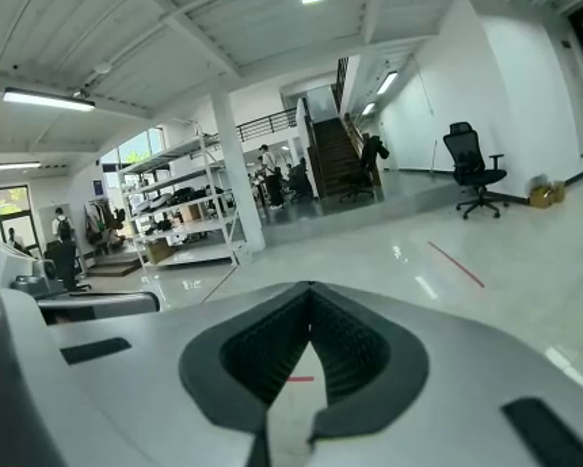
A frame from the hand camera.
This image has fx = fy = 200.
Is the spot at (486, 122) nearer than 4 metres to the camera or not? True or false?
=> true
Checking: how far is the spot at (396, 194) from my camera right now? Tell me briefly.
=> From the lens, the spot at (396, 194) is about 298.7 centimetres away.
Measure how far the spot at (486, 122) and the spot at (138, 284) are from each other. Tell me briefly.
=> Going straight from the spot at (486, 122) to the spot at (138, 284) covers 559.6 centimetres.
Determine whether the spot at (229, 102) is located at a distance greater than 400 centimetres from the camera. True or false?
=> false
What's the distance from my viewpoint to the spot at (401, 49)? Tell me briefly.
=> The range from the camera to the spot at (401, 49) is 241.1 centimetres.
